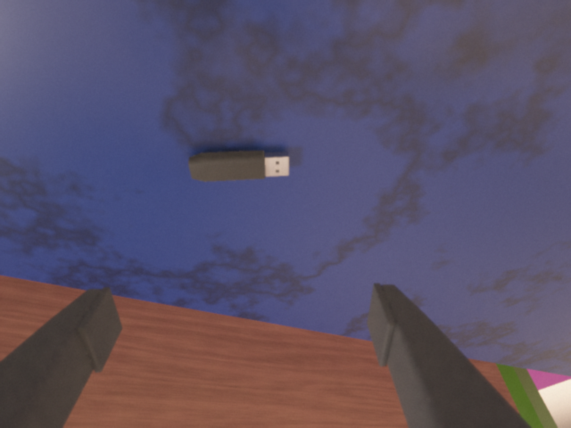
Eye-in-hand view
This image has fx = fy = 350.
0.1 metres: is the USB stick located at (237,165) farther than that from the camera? Yes
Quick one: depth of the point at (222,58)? About 0.143 metres
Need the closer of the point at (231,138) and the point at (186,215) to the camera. The point at (231,138)
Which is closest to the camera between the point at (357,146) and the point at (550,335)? The point at (357,146)
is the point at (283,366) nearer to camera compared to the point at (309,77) No
